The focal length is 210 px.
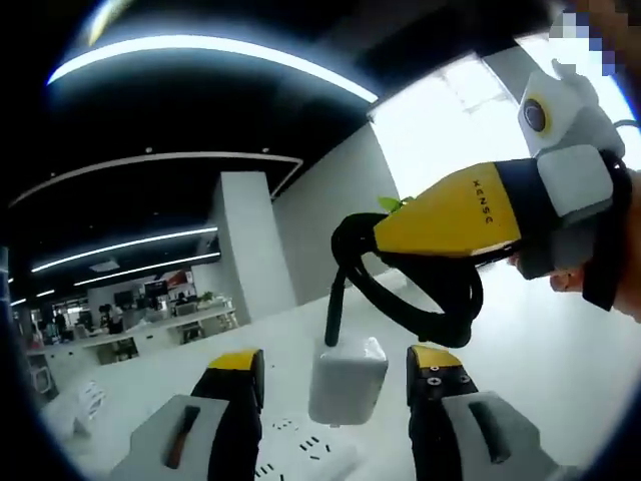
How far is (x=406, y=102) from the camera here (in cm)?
187.6

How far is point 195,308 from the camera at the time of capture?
3.150 metres

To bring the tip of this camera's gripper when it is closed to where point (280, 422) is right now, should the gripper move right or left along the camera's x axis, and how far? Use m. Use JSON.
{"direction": "left", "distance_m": 0.054}

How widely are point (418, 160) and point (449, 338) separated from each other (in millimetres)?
2337

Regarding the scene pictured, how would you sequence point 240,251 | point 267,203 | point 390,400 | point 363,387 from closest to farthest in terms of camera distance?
point 363,387 → point 390,400 → point 240,251 → point 267,203

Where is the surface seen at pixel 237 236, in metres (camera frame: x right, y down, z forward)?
(-1.244, -0.202, 2.655)

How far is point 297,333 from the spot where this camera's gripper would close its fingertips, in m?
0.483

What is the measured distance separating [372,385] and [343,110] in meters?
2.812

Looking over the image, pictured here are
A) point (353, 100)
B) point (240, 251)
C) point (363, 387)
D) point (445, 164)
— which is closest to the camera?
point (363, 387)

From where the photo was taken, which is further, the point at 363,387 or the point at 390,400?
the point at 390,400

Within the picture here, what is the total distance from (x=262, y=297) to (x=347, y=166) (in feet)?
6.858

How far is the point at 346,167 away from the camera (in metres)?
2.701

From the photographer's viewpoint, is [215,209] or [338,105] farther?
[215,209]

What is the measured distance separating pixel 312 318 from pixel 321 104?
2390 millimetres

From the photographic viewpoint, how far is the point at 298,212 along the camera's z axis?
3576 millimetres

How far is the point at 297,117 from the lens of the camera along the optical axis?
7.273 feet

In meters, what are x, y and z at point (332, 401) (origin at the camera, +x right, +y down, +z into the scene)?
(0.001, 0.076, 0.089)

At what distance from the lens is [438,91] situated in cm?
156.6

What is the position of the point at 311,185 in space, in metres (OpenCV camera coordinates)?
(-0.293, -1.049, 3.248)

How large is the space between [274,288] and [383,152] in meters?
2.268

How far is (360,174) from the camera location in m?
2.564

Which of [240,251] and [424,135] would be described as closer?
[424,135]

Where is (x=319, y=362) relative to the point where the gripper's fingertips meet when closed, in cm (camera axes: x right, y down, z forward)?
(-0.2, 0.0, -3.6)

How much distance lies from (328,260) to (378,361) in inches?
123.69

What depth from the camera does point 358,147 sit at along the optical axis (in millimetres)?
2502

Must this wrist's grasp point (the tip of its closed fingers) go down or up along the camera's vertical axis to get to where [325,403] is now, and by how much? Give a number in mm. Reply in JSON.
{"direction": "down", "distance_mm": 28}

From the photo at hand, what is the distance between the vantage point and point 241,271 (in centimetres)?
259.8
